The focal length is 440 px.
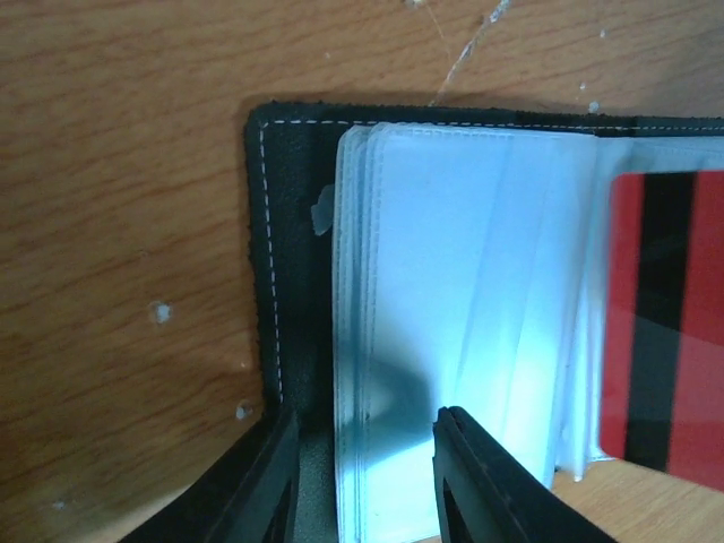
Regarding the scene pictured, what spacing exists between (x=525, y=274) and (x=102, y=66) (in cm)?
9.2

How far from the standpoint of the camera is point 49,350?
0.078 m

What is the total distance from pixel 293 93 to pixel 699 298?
0.097m

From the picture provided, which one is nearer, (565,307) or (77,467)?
(77,467)

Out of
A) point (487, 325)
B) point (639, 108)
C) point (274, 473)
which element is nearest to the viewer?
point (274, 473)

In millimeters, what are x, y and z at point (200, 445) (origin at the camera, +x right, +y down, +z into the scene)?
(-33, 36, 93)

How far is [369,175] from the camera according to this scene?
80 mm

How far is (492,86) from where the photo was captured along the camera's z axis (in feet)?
0.329

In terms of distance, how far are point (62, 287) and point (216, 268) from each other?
2.6cm

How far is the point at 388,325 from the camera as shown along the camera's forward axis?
0.089 metres

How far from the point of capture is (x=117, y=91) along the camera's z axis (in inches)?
2.88

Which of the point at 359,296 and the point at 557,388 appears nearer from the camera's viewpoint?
the point at 359,296

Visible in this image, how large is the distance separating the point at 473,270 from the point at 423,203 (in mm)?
20

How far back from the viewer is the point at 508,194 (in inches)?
3.64

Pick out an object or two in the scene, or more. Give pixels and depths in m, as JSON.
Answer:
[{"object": "red-and-black credit card", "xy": [668, 327], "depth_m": 0.104}, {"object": "card holder", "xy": [287, 226], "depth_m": 0.086}]

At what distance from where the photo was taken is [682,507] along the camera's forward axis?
17.7cm

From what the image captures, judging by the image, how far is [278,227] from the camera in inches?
3.37

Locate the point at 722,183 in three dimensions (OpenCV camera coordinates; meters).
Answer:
(0.074, -0.018, 0.089)
